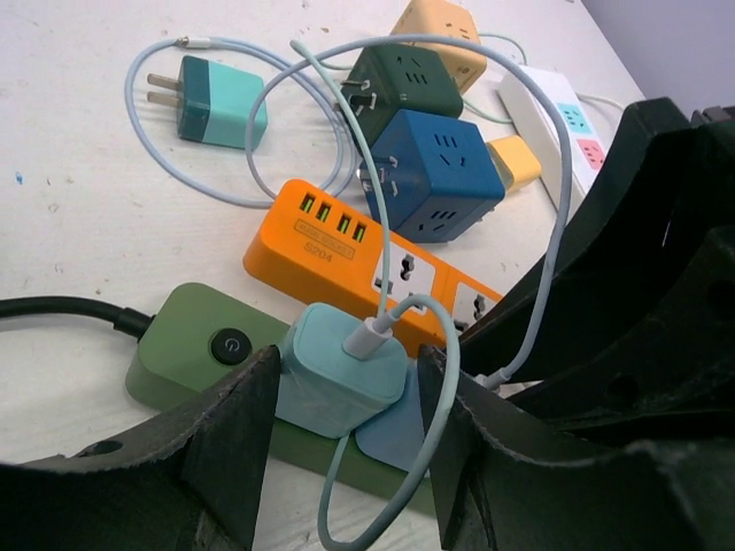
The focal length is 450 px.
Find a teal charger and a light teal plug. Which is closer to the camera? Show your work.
Teal charger: pixel (330, 390), depth ≈ 14.8 cm
Light teal plug: pixel (215, 96), depth ≈ 23.6 cm
Comparison: 14.8 < 23.6
Closer: teal charger
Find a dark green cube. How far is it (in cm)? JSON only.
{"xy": [394, 77], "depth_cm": 27.0}
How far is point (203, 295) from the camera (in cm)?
18.4
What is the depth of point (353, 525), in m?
0.201
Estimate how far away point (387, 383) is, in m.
0.153
